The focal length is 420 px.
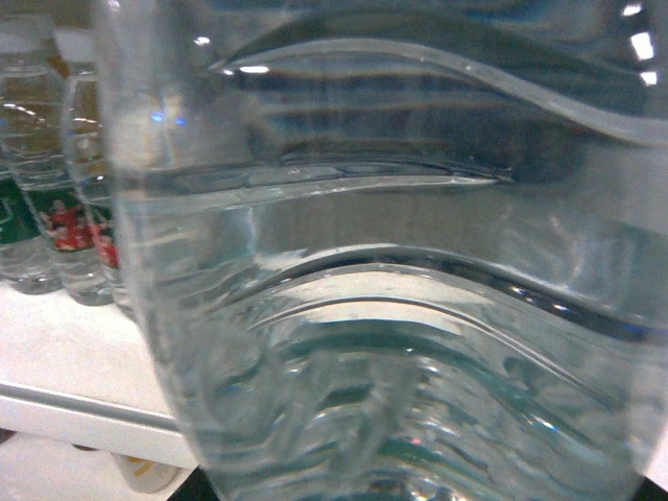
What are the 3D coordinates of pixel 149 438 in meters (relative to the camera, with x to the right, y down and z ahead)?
(-0.134, 0.125, 0.290)

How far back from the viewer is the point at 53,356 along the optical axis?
1.107 ft

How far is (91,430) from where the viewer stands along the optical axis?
0.30 metres

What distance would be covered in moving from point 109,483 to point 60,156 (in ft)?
1.47

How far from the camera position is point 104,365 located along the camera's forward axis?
32.9cm

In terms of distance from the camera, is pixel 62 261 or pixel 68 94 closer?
pixel 68 94

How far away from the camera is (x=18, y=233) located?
1.167ft

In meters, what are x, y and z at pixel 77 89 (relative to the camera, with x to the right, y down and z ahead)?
(-0.159, -0.103, 0.249)

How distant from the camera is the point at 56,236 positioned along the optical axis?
1.100ft

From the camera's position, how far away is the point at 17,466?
0.56 m

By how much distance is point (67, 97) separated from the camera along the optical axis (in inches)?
10.23

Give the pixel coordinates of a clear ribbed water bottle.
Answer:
(419, 271)

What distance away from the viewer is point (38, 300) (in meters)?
0.40

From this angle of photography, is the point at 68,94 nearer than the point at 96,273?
Yes

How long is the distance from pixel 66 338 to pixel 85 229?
9.8 centimetres

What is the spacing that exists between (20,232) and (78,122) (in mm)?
154

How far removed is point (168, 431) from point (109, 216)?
157 mm
